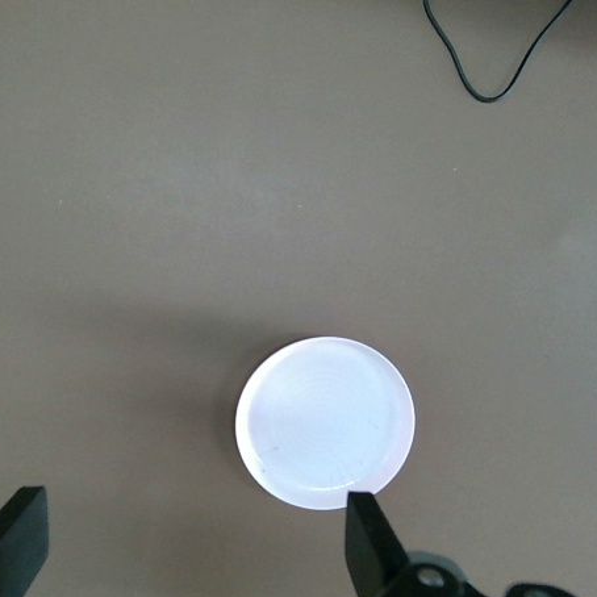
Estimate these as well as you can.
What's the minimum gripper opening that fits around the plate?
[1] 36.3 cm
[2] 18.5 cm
2
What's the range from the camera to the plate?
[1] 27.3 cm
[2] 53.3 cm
2
